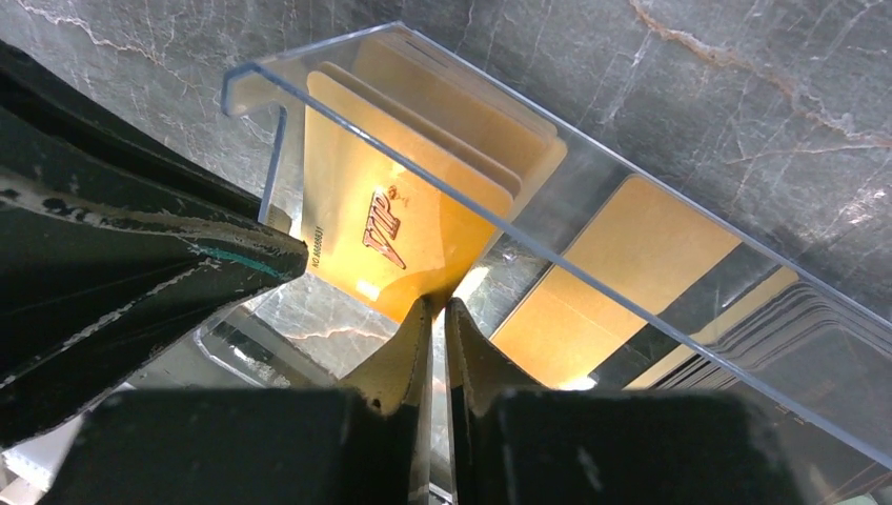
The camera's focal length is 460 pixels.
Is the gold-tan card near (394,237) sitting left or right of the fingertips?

left

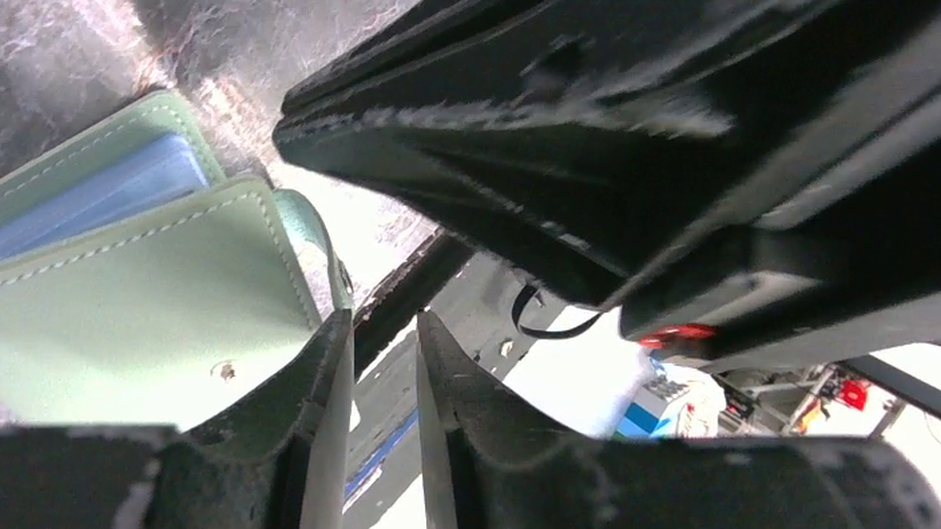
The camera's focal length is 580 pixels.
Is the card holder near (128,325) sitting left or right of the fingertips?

left

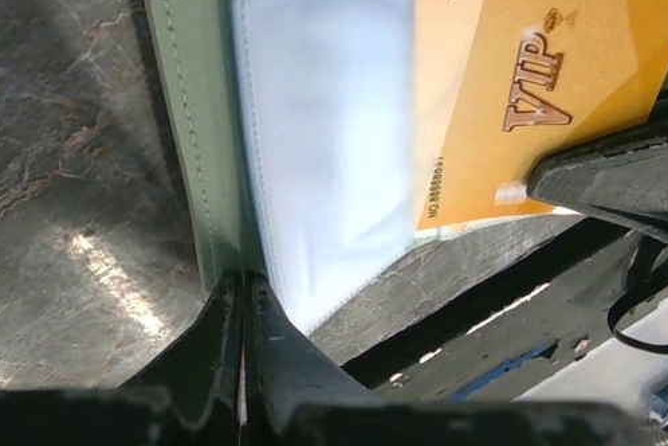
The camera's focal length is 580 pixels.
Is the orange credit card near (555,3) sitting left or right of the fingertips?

right

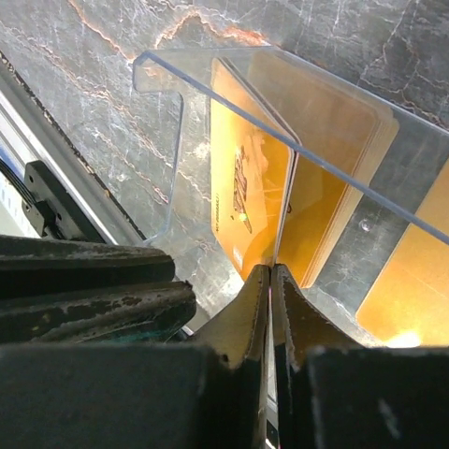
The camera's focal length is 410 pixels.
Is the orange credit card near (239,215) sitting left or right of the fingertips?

left

